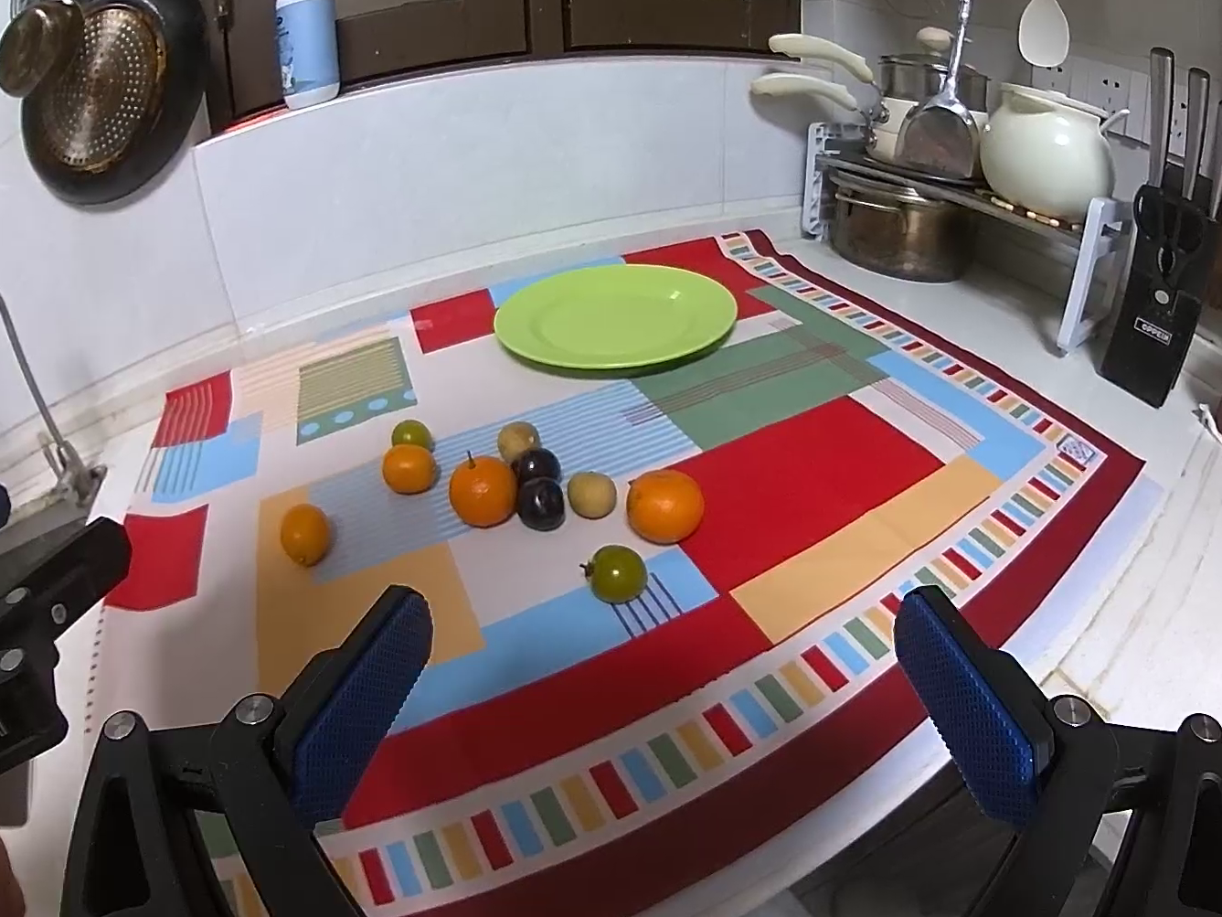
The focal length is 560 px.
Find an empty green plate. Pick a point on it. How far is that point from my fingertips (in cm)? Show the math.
Where the fingertips would meet: at (668, 576), depth ≈ 12.9 cm
Empty green plate: at (615, 318), depth ≈ 50.3 cm
Ahead = object depth - fingertip depth = 50.3 - 12.9 = 37.4 cm
Right of the fingertips ≈ -4.5 cm
Down from the fingertips ≈ -12.9 cm
Distance = √(ahead² + right² + down²) = √(37.4² + (-4.5)² + (-12.9)²) = 39.8 cm
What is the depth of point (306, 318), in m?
0.46
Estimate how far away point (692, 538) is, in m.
0.29
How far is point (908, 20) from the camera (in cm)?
55.7
